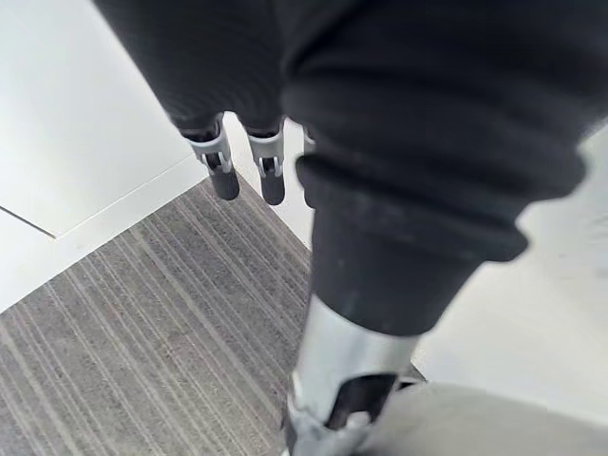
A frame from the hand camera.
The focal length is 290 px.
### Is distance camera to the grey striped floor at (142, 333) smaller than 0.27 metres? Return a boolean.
false

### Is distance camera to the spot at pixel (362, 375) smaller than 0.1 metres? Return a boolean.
true

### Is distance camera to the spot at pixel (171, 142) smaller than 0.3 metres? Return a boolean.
false

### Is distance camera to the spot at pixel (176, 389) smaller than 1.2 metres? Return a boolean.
true

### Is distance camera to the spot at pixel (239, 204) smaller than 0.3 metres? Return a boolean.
false

